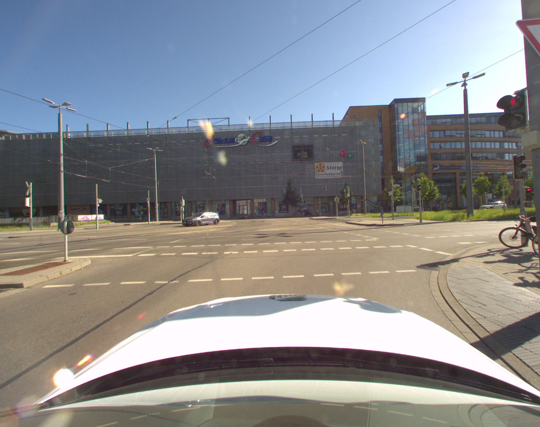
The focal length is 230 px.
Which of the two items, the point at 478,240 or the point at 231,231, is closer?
the point at 478,240

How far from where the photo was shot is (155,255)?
26.3 ft

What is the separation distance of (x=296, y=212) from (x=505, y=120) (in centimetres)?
5465

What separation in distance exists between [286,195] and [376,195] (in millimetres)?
26376

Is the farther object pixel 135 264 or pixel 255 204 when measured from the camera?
pixel 255 204

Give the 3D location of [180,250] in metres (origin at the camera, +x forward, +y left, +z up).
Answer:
(8.95, 3.32, -1.35)

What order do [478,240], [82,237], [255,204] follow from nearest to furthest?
[478,240] < [82,237] < [255,204]

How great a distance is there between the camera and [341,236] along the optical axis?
11.6 meters

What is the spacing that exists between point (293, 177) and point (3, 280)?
178 feet

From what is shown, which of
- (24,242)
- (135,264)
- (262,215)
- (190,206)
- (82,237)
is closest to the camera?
(135,264)

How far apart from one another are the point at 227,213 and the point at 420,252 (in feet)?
179

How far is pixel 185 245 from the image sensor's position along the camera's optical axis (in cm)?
989

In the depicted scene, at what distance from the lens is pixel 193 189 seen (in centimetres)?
5971

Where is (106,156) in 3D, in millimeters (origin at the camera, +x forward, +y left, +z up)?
(61793, 41722, 14514)

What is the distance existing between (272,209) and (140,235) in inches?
1715

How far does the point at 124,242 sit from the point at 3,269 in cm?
583

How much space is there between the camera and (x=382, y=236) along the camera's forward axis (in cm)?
1109

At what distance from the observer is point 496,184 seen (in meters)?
52.2

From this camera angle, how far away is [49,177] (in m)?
63.1

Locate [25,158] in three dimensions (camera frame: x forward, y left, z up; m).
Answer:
(63.67, 63.14, 14.11)

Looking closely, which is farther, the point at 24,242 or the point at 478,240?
the point at 24,242

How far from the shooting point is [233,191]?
58702 mm

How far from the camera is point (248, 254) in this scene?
7.76 metres
